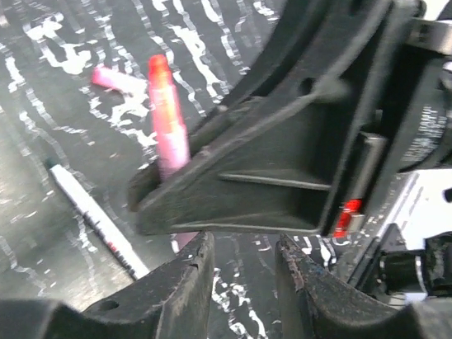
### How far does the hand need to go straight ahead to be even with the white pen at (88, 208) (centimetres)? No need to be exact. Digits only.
7

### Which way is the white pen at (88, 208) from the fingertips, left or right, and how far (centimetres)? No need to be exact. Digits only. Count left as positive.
11

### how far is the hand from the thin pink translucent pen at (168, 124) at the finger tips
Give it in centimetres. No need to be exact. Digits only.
6

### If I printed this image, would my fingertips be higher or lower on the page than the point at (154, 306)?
higher

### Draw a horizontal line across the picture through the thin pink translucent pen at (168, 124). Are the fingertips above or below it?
below

